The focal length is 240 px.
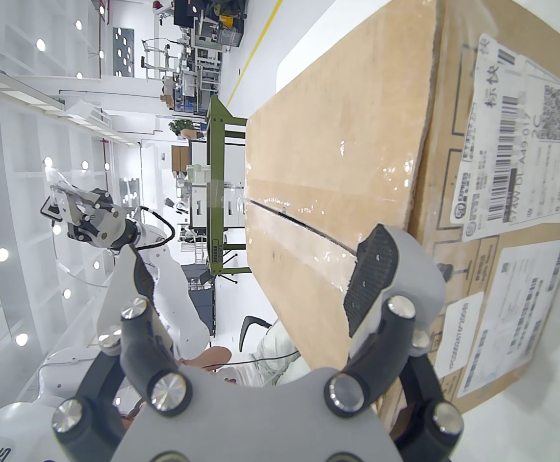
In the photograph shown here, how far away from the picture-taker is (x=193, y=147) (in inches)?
64.58

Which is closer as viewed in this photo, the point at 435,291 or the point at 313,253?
the point at 435,291

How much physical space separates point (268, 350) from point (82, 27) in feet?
24.049

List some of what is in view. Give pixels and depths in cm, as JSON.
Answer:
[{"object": "box", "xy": [345, 129], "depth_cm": 13.1}]

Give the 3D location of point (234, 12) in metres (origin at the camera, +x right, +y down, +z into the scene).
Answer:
(-0.647, -3.119, 3.138)

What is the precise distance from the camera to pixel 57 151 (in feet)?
15.276

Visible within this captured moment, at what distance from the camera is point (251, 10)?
296.6 centimetres

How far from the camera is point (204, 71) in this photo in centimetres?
473.5

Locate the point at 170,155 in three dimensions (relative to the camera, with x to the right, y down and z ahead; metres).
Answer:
(-0.812, -0.550, 1.661)

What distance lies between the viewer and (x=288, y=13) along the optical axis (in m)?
2.002

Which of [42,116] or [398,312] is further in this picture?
[42,116]

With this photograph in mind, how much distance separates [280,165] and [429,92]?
0.155 metres

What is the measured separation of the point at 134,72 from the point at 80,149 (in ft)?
7.580

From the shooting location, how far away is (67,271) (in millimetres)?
4676

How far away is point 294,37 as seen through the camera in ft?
6.237

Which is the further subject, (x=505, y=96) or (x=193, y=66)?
(x=193, y=66)

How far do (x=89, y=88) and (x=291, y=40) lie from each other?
5418 mm

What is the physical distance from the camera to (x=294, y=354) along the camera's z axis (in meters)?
0.823
